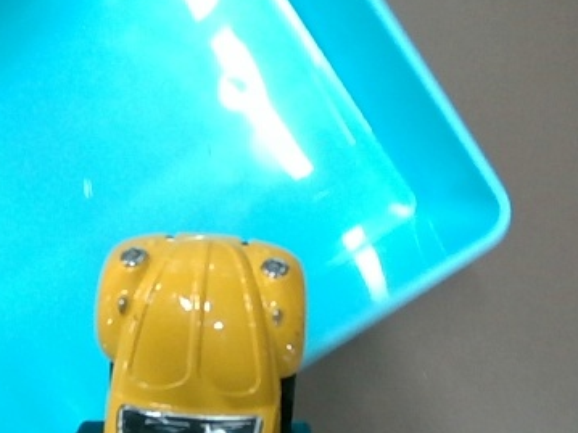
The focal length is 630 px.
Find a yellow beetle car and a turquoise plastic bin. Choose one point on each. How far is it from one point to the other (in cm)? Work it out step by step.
Yellow beetle car: at (200, 313), depth: about 13.5 cm
Turquoise plastic bin: at (57, 55), depth: about 34.2 cm
Difference in the image plane: about 14.8 cm
Depth difference = 34.2 - 13.5 = 20.7 cm
Total distance = sqrt(difference in the image plane^2 + depth difference^2) = sqrt(14.8^2 + 20.7^2) = 25.4 cm
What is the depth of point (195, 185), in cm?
34.3
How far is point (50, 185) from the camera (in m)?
0.348
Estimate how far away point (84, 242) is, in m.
0.348
